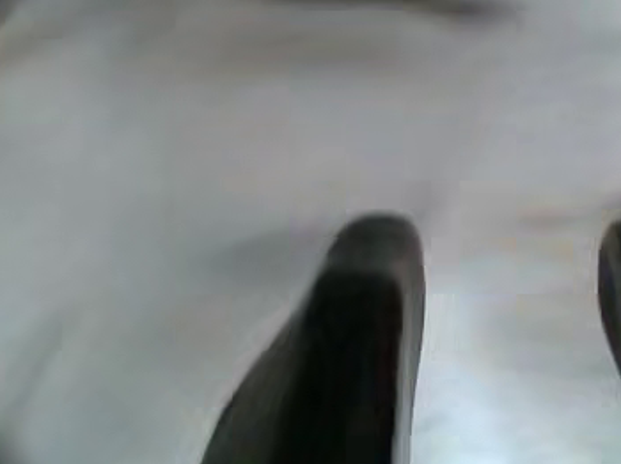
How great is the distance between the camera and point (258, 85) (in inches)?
31.68

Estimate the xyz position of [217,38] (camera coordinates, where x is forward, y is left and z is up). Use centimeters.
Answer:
(81.5, 10.4, 22.1)

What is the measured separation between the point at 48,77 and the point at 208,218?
243mm

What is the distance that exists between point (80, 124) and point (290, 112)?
0.759 ft

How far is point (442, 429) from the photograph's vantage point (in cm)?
65.1

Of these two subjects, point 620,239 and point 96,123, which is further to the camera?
point 96,123

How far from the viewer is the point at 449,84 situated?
0.766 metres

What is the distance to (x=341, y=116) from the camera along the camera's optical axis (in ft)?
2.580

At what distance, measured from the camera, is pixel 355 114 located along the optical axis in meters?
0.784

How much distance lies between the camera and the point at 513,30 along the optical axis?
76.2 cm

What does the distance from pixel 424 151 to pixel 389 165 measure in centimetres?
4.2

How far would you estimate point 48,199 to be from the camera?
0.809m

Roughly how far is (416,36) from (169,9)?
11.14 inches

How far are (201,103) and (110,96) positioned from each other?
10.1 centimetres

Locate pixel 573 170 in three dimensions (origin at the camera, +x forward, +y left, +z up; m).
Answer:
(0.731, -0.281, 0.065)

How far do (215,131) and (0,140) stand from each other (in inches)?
9.19

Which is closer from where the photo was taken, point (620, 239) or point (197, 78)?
point (620, 239)

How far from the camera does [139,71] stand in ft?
2.691

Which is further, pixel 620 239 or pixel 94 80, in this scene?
pixel 94 80

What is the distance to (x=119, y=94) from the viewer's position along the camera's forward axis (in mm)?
819

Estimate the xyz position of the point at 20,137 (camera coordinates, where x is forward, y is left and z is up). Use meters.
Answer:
(0.821, 0.316, 0.105)
